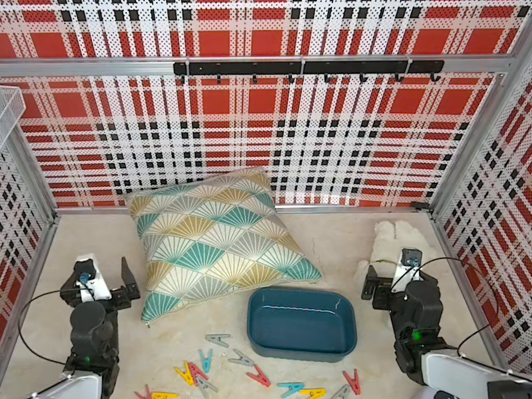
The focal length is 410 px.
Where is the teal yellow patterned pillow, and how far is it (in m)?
(210, 238), 0.959 m
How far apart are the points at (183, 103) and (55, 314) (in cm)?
62.5
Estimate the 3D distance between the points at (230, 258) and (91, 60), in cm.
54.7
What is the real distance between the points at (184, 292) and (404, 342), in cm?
46.3
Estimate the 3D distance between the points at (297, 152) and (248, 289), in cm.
44.6
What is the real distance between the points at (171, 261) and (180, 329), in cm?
17.6
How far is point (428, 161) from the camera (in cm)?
116.1
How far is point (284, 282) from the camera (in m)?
0.98
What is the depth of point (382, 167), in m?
1.19
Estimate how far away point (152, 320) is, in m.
0.92
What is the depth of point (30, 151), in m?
1.12
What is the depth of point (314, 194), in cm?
128.4
